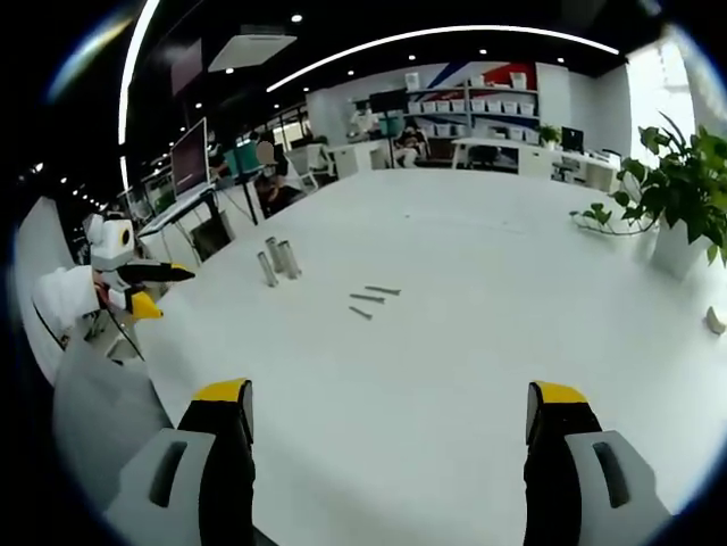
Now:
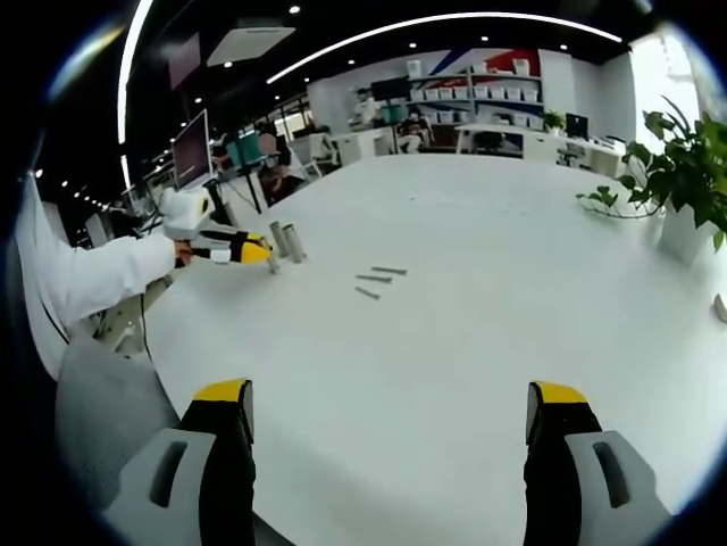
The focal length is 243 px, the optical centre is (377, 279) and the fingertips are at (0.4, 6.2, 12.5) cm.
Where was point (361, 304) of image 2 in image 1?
[354, 322]
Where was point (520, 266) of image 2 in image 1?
[513, 286]
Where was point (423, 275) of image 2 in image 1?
[417, 292]
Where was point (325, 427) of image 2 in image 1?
[319, 437]
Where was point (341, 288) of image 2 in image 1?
[335, 305]
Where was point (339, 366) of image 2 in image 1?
[332, 383]
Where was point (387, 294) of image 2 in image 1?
[381, 313]
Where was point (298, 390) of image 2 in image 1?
[293, 401]
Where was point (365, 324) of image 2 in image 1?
[358, 343]
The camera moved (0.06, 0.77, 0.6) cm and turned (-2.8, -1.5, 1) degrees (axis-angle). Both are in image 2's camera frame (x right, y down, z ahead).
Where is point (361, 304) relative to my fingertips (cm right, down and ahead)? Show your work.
In image 1: (354, 322)
Lens distortion: small
Corrected for the turn = (354, 322) rotated by (2.8, 1.5, -1) degrees = (361, 310)
Disparity in y = 310 - 304 = 6 px, too small to triangulate
Depth by eye ~ 29.0 cm
Right of the camera = (x - centre x) * depth / focal length = (361 - 377) * 29.0 / 243 = -1.9 cm
Down from the camera = (y - centre y) * depth / focal length = (304 - 279) * 29.0 / 243 = 3.0 cm
Offset = (right, down, depth) - fingertips = (-1.9, 3.0, 29.0) - (0.4, 6.2, 12.5) = (-2.3, -3.2, 16.5) cm
Would the fingertips close on that exact spot? no
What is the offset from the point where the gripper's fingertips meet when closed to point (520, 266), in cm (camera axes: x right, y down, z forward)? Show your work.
In image 1: (513, 286)
Lens distortion: too large to triangulate
Depth by eye ~ 28.9 cm
Right of the camera ~ 19.6 cm
Down from the camera ~ -1.7 cm
Offset = (right, down, depth) - fingertips = (19.6, -1.7, 28.9) - (0.4, 6.2, 12.5) = (19.2, -7.9, 16.4) cm
Would the fingertips close on that exact spot? no
